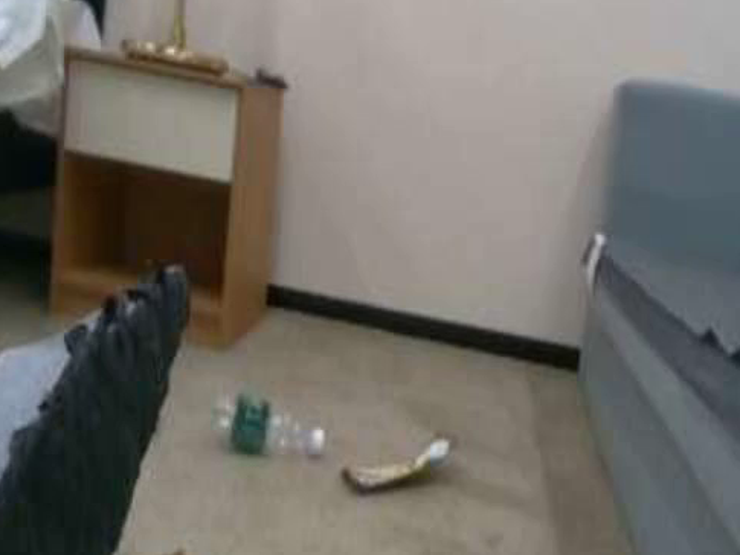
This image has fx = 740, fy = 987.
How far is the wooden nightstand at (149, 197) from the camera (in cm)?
164.1
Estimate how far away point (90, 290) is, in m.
1.649
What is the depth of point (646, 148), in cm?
177.3
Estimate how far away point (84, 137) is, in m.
1.582
